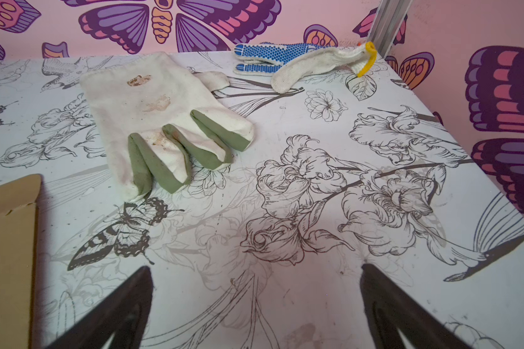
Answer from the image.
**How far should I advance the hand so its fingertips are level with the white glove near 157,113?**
19.6 cm

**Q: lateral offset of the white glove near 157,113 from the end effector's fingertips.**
left 12.5 cm

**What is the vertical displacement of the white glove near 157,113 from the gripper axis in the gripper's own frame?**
up 1.6 cm

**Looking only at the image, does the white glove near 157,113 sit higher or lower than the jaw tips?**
higher

